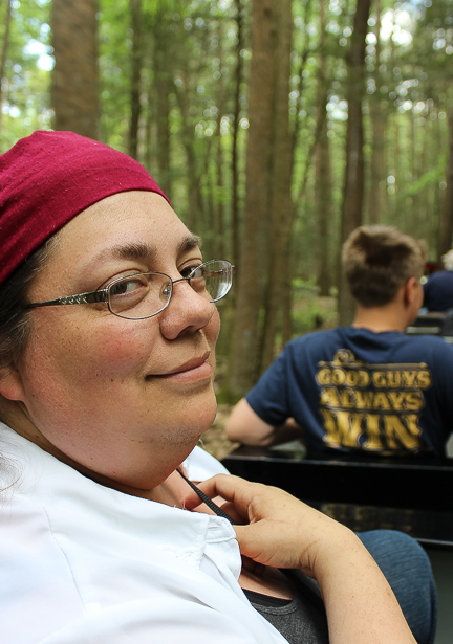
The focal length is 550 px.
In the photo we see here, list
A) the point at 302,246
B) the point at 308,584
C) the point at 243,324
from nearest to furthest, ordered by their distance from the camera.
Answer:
the point at 308,584 → the point at 243,324 → the point at 302,246

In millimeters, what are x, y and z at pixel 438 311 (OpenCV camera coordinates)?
(3037, -147, 7773)

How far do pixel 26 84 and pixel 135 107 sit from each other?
13.8m

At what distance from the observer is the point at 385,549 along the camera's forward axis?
4.93 feet

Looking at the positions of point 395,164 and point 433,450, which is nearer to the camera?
point 433,450

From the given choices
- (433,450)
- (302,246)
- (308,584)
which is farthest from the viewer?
(302,246)

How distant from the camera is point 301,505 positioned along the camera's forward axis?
1.32m

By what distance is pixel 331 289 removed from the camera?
79.4 ft

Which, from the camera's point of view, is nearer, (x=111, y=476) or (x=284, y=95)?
(x=111, y=476)

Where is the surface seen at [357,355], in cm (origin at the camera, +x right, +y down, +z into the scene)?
(61, 16, 253)

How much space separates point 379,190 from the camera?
1927 centimetres

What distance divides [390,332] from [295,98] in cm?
1397

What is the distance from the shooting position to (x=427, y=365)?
2.40 metres

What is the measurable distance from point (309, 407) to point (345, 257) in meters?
0.81

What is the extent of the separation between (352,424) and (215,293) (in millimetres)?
1431

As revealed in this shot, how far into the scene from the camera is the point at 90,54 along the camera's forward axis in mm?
4259

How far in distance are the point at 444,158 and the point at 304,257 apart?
926 cm

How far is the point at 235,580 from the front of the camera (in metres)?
0.99

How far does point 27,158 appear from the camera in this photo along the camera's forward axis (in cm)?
109

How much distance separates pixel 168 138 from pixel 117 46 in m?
2.57

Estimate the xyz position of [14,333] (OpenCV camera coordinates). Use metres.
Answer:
(-0.38, 0.02, 1.00)

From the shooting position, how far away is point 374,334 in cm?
255

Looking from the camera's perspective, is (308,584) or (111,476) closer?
(111,476)
